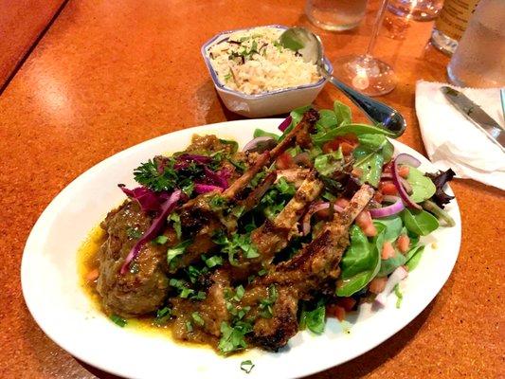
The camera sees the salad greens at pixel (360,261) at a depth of 47.2cm.
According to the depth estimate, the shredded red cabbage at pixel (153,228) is 47.4cm from the camera.
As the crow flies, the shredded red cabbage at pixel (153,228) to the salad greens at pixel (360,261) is 14.2cm.
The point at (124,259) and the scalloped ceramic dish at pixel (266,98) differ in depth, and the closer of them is the point at (124,259).
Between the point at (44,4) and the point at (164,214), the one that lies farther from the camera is the point at (44,4).
